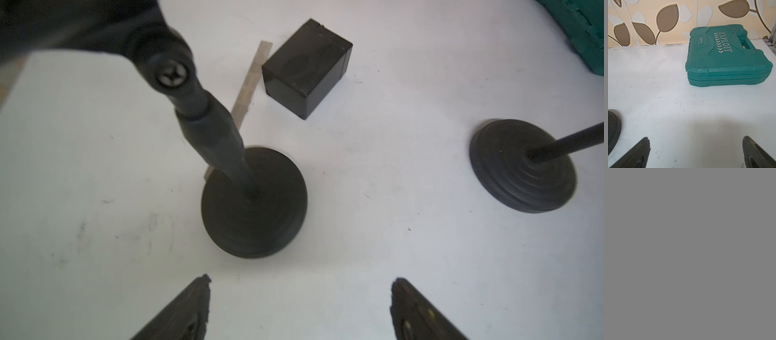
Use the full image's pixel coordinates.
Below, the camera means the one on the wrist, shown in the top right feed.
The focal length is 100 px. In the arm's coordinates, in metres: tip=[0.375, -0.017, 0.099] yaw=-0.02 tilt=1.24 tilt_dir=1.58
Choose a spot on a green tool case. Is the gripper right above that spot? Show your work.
Green tool case: pixel (726, 61)
Going straight down, the gripper lands at: (699, 161)
Error right in the image ≈ 0.070 m
Error up in the image ≈ 0.168 m
Image right, in the arm's axes = (cos(yaw), sin(yaw)) = (cos(-0.02), sin(-0.02)) = (1.000, -0.020)
Image up, in the arm's axes = (-sin(yaw), cos(yaw)) = (0.020, 1.000)
Move = error right × image right + error up × image up = 0.070 × (1.000, -0.020) + 0.168 × (0.020, 1.000) = (0.073, 0.167) m
Goal = tip + move = (0.375, -0.017) + (0.073, 0.167) = (0.448, 0.150) m
Length of the move = √(0.073² + 0.167²) = 0.182 m
Lined up (within 0.02 m)? 0.182 ≥ 0.02, so no
